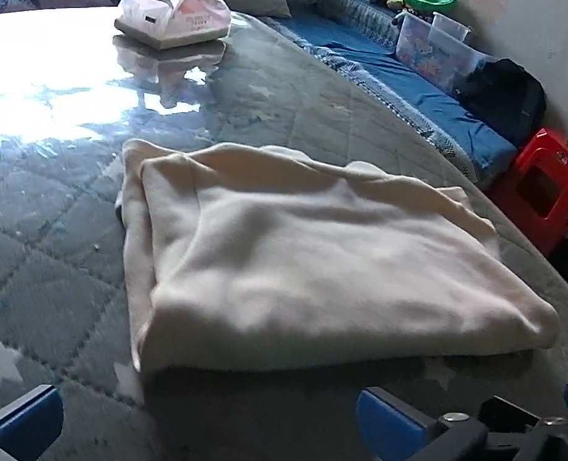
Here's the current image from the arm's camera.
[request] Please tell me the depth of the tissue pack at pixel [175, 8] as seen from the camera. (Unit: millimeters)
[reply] The depth is 454 mm.
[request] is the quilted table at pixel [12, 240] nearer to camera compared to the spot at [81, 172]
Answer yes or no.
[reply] Yes.
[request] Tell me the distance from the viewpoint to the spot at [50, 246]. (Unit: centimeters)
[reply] 22.0 cm, roughly.
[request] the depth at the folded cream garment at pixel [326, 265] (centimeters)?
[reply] I'd say 23.8 cm.
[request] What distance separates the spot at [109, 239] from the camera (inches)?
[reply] Maybe 9.4 in.
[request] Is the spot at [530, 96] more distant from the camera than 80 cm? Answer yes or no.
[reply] Yes.
